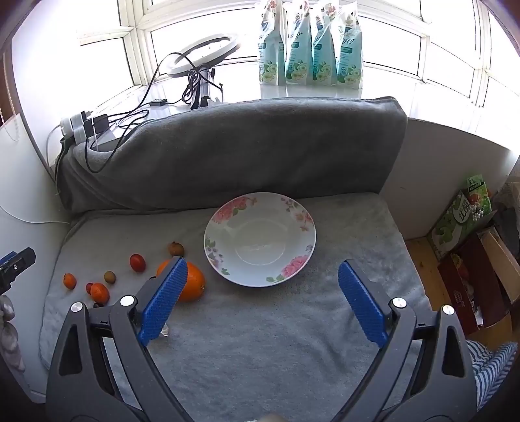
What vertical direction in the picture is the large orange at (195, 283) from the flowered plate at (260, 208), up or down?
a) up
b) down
b)
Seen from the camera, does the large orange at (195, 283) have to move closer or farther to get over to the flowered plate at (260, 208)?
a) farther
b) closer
a)
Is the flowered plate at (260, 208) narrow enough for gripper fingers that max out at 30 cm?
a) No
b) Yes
b)
